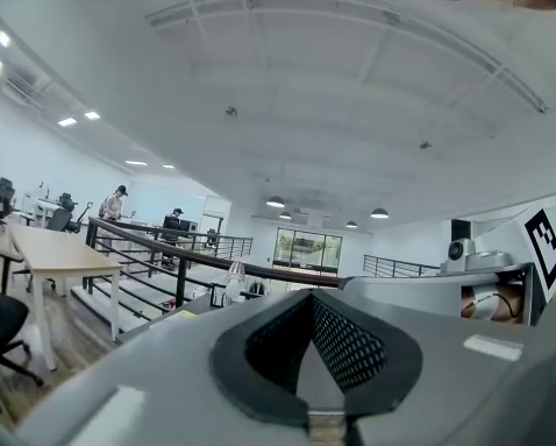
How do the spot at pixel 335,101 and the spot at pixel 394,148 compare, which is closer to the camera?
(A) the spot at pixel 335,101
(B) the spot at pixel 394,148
A
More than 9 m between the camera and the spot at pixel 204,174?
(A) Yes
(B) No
B
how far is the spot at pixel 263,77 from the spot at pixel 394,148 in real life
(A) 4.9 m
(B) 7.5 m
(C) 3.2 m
C
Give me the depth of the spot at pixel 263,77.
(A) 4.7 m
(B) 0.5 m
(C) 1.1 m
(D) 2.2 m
D
